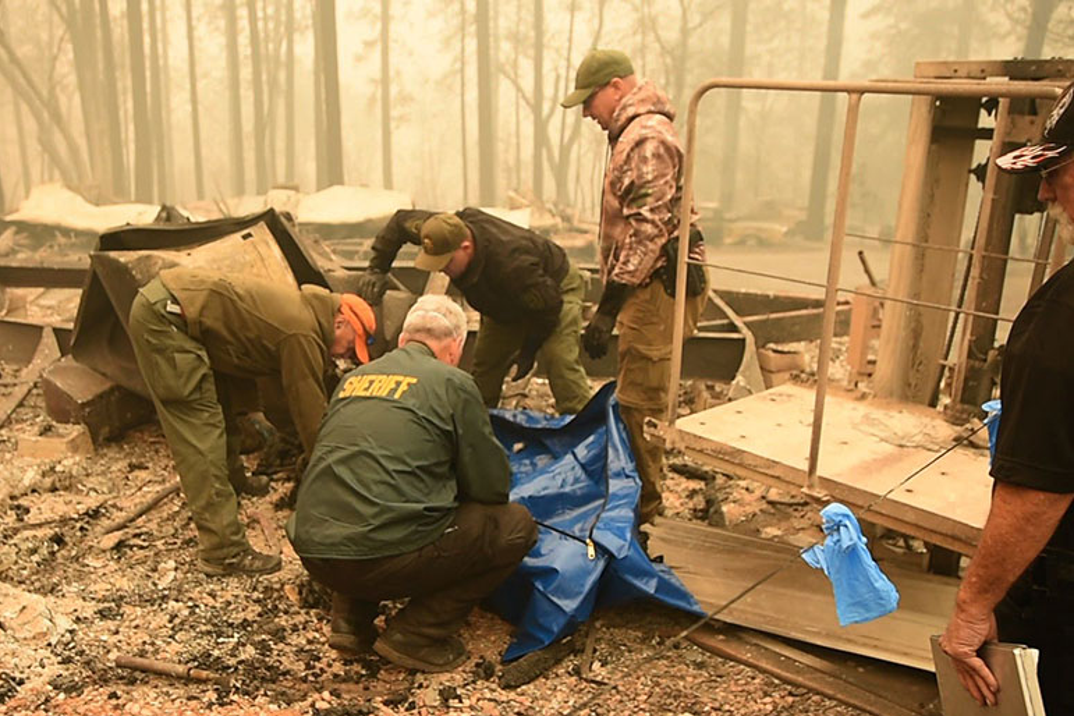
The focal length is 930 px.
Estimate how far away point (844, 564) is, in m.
2.471
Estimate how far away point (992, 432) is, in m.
2.723
